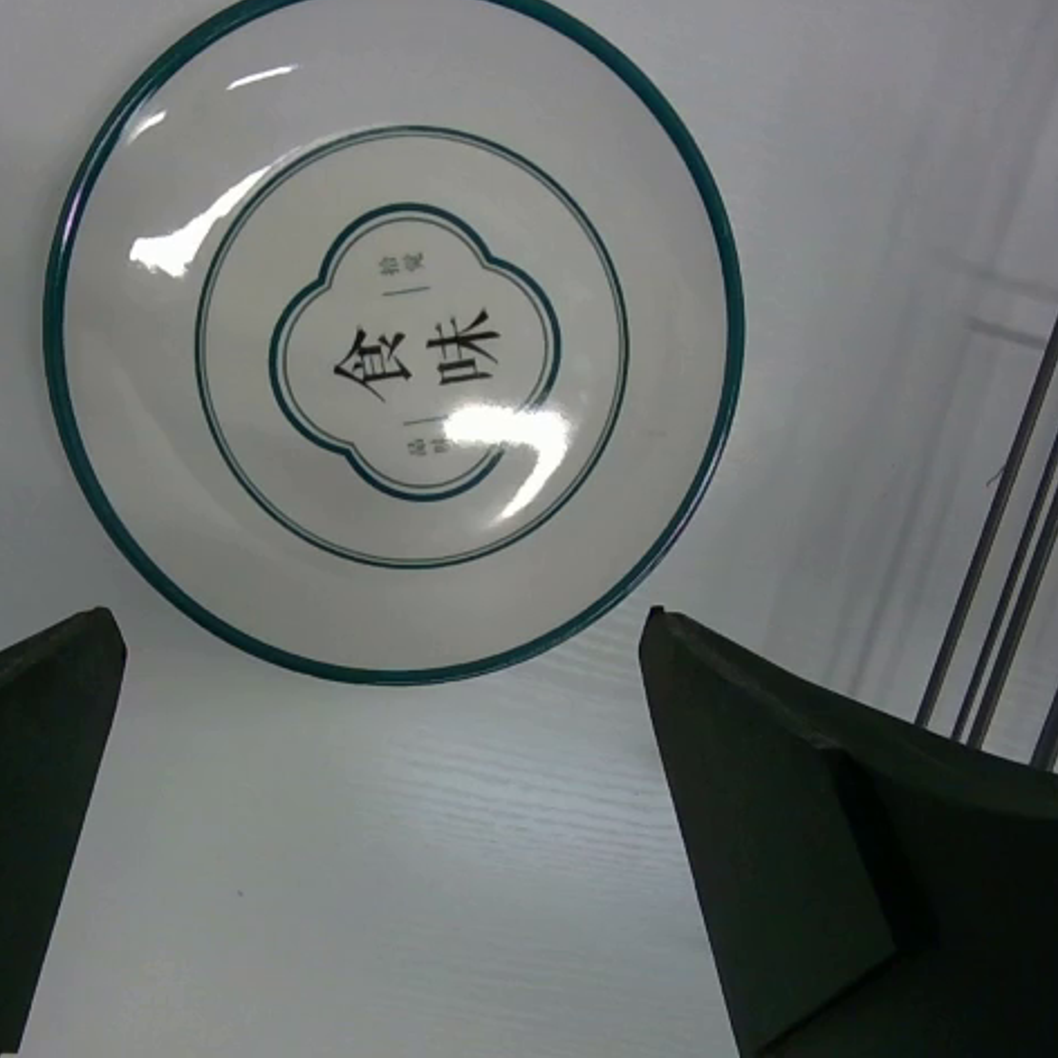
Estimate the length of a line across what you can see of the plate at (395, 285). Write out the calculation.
Actual span ≈ 18.1 cm
Edge pixels: (45, 332), (740, 332)
Span in the image = 740 − 45 = 695 px
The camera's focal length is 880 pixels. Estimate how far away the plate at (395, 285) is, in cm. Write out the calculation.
Depth = focal length × actual span / span in the image = 880 × 18.1 / 695 = 22.9 cm
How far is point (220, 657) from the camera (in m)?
0.25
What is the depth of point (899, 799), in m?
0.07
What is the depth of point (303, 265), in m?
0.23
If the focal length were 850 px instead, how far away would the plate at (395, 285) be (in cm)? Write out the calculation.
Depth = focal length × actual span / span in the image = 850 × 18.1 / 695 = 22.1 cm
